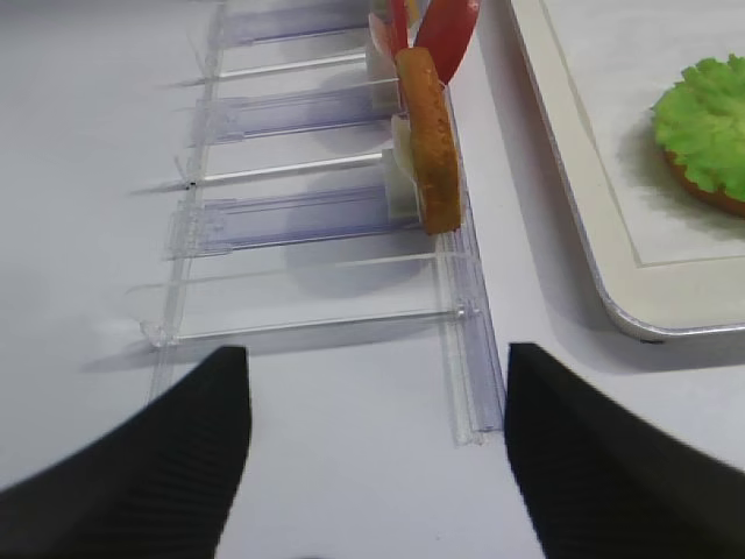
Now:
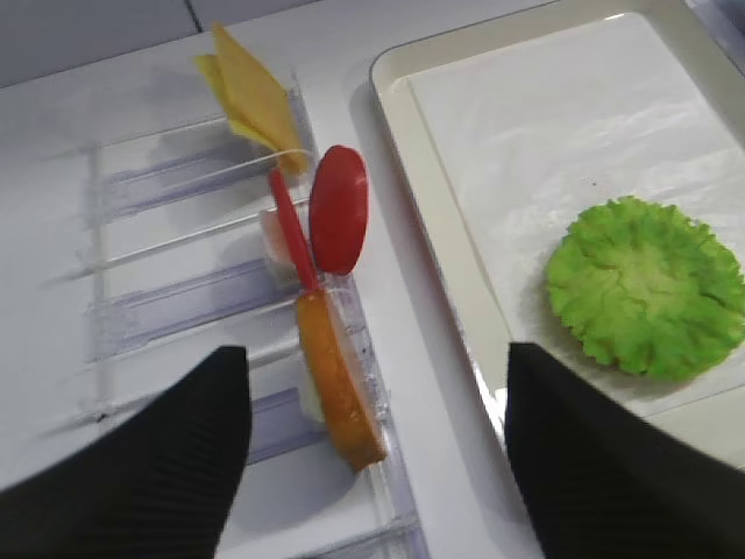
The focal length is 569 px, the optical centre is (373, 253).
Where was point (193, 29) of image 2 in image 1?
out of view
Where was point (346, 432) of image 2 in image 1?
[433, 147]
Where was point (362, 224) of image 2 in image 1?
[473, 24]
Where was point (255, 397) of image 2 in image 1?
[337, 188]
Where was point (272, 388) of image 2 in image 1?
[352, 187]
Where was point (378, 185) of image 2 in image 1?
[486, 44]
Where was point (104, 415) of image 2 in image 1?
[190, 187]
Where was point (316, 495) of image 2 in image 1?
[379, 276]
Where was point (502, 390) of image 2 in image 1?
[588, 212]
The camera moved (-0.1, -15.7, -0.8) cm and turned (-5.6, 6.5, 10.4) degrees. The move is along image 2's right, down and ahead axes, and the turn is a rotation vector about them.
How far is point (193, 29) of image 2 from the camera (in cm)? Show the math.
In image 1: out of view, so can't triangulate
Estimated depth ≈ 52.0 cm
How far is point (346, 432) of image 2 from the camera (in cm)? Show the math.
In image 1: (433, 147)
Lens distortion: small
Corrected for the turn = (433, 147) rotated by (5.6, -6.5, -10.4) degrees = (344, 85)
Disparity in y = 85 - 432 = -347 px
Pixels from centre = 85 - 253 = -168 px
Depth = (focal length × move down - pixels from centre × move ahead) / disparity = (569 × (-15.7) - (-168) × (-0.8)) / (-347) = (-8933.3 - 134.4) / (-347) = -9067.7 / (-347) = 26.1 cm
